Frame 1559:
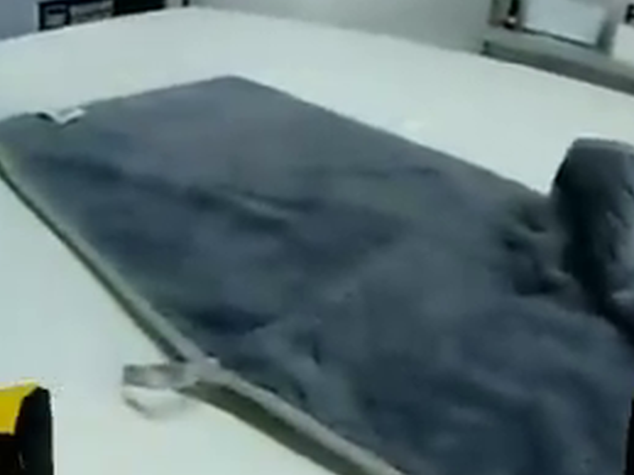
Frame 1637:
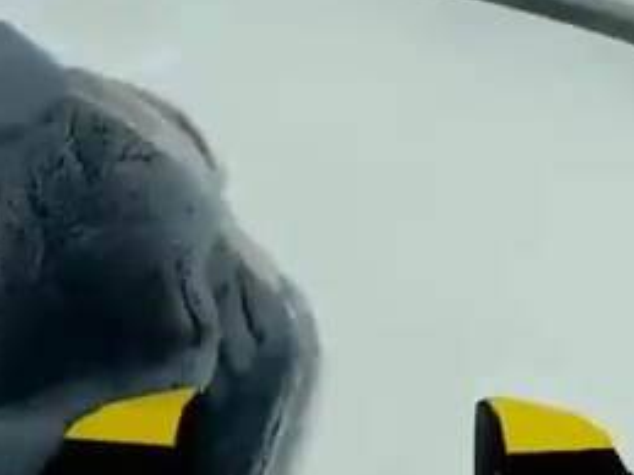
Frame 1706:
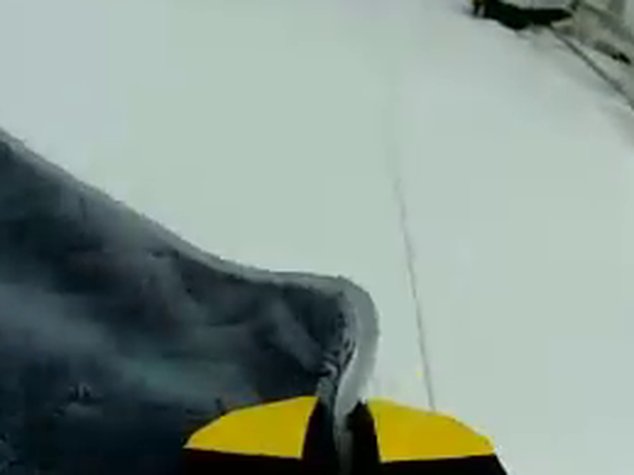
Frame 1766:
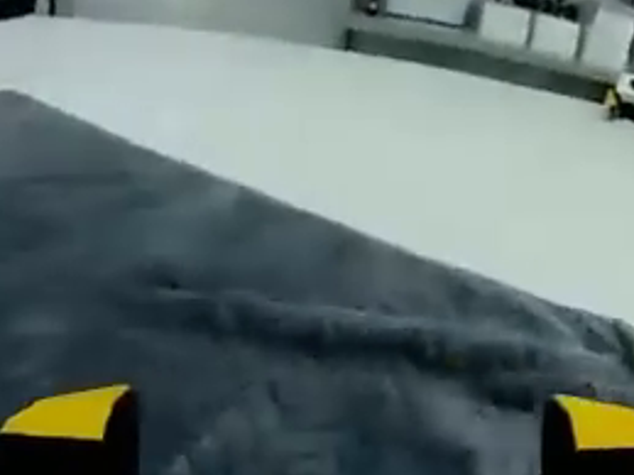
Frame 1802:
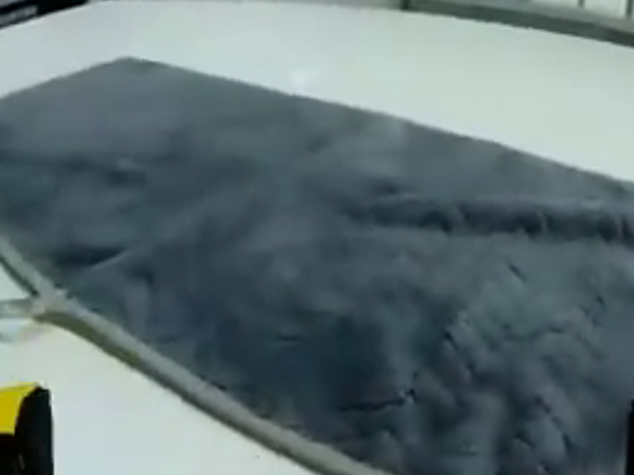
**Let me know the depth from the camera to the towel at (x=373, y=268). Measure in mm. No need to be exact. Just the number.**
267

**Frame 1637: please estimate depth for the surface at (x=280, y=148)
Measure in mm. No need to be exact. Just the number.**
298

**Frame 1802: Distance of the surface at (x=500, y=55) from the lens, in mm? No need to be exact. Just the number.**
741

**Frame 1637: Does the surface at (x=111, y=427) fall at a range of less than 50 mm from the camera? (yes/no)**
No

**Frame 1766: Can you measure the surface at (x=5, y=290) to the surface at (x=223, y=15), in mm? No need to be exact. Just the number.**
2683

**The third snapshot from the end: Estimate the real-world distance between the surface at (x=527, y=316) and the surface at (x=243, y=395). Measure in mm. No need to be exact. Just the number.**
158

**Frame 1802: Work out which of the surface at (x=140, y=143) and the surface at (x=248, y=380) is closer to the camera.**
surface at (x=248, y=380)

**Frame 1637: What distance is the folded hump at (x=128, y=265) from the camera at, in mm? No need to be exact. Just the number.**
130

